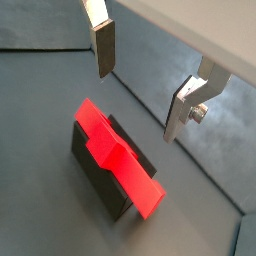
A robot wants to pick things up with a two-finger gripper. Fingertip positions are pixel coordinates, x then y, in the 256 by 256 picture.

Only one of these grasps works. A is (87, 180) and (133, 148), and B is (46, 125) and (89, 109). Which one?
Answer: A

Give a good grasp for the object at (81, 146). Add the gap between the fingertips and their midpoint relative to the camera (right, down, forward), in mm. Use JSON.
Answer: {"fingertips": [[84, 179], [133, 146]], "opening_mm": 85, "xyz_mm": [-16, 31, 202]}

